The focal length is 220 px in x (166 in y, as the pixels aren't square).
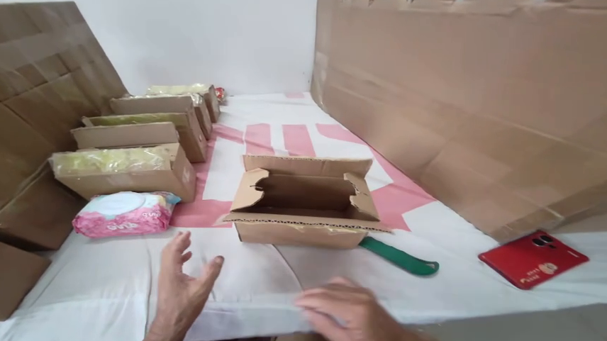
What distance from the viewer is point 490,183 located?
1.463 feet

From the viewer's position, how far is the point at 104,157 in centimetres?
36.5

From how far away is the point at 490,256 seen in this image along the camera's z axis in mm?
447

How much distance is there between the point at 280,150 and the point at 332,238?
37.8 centimetres

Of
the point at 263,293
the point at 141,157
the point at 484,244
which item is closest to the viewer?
the point at 263,293

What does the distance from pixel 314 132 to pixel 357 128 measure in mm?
139

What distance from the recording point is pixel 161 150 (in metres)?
0.378

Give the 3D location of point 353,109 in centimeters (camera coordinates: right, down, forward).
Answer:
(14.5, -24.2, 72.5)

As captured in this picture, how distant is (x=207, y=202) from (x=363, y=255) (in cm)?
35.3

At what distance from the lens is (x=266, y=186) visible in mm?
434

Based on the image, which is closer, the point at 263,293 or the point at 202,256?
the point at 263,293

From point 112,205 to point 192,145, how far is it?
9.99 inches

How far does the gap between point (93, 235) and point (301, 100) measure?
38.53 inches

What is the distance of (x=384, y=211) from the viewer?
50.9 cm

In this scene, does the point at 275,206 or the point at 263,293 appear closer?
the point at 263,293

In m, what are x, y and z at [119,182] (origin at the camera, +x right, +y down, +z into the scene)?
(-0.356, 0.029, 0.386)

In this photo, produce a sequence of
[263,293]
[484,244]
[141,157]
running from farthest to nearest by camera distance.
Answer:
[484,244], [141,157], [263,293]

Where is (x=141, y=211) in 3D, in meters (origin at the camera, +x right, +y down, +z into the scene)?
(-0.302, 0.101, 0.373)

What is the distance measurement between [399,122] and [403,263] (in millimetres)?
405

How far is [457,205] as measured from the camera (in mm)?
519

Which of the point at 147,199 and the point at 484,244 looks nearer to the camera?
the point at 147,199

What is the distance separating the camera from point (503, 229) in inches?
18.23

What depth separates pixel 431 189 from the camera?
56.3 cm
